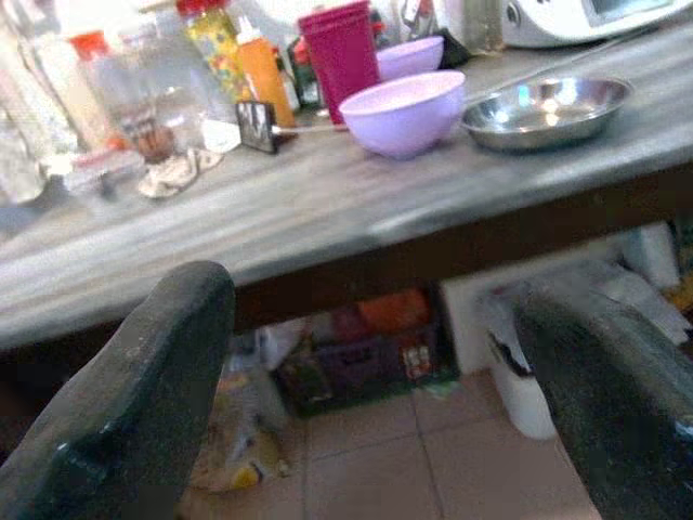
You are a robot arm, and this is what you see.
How far apart are the spot at (x=242, y=504) and the spot at (x=318, y=27) in real space, point to point? Spell it out.
=> ninety-seven centimetres
When you look at this photo, can you tell me which of the two, the spot at (x=318, y=27) or the spot at (x=175, y=98), is positioned farther away from the camera that took it?
=> the spot at (x=175, y=98)
Looking at this photo, what's the depth of the spot at (x=323, y=48)? Spell it out.
=> sixty centimetres
Given the spot at (x=389, y=171) and the spot at (x=63, y=317), return the one closer to the camera.
=> the spot at (x=63, y=317)
Determine whether the spot at (x=242, y=504) or the spot at (x=545, y=144) is closer to the camera.
=> the spot at (x=545, y=144)
The spot at (x=323, y=48) from the spot at (x=63, y=317), distance? Spell it out.
=> forty-five centimetres
Judging from the image, how far is the spot at (x=545, y=144) from the spot at (x=389, y=171)? Spell it out.
=> fifteen centimetres
